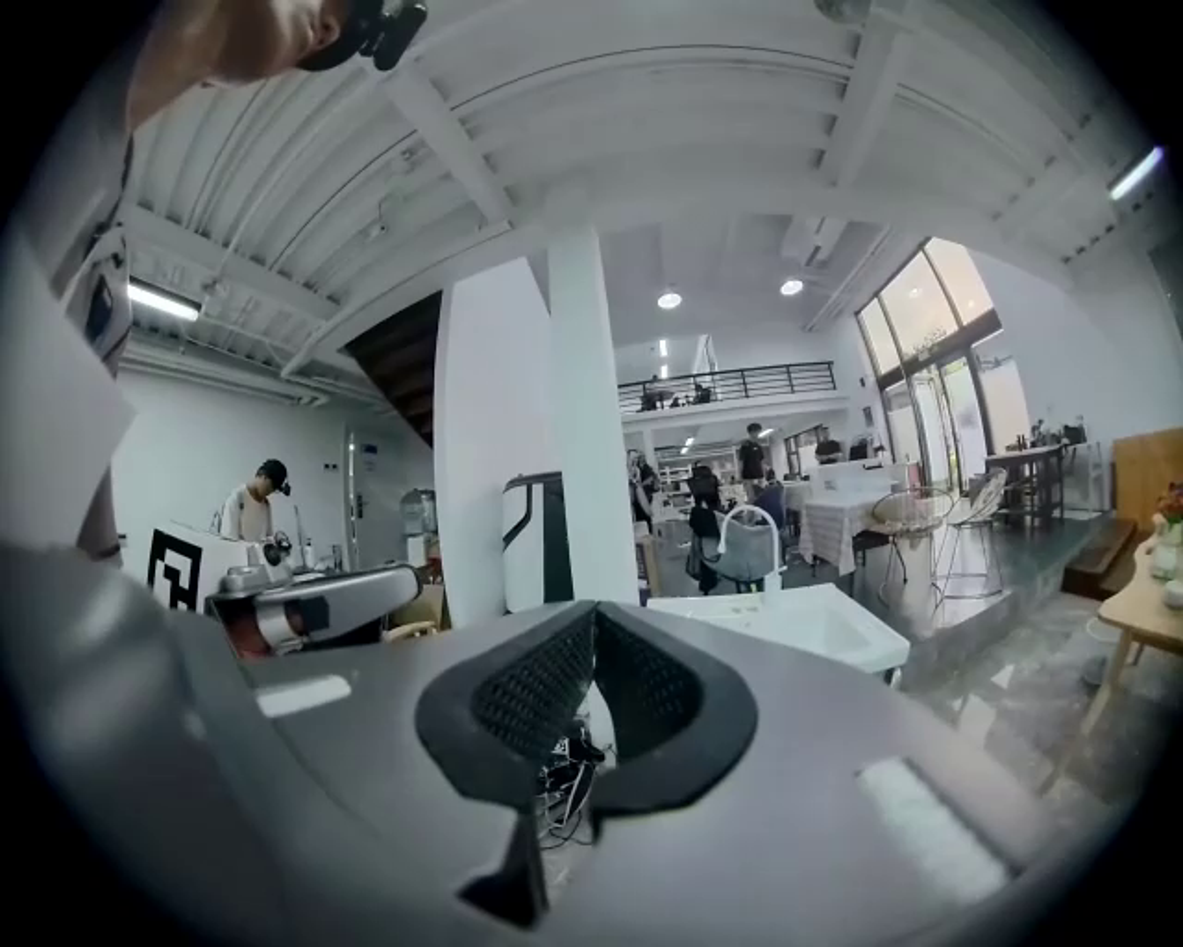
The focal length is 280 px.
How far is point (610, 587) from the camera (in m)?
0.955
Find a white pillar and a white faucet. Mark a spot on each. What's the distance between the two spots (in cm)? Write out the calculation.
White pillar: pixel (588, 439), depth ≈ 100.3 cm
White faucet: pixel (773, 578), depth ≈ 82.9 cm
Difference in the image plane ≈ 79.6 cm
Depth difference = 100.3 - 82.9 = 17.4 cm
Total distance = √(difference in the image plane² + depth difference²) = √(79.6² + 17.4²) = 81.5 cm
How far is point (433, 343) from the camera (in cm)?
210.3
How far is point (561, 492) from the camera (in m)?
1.456
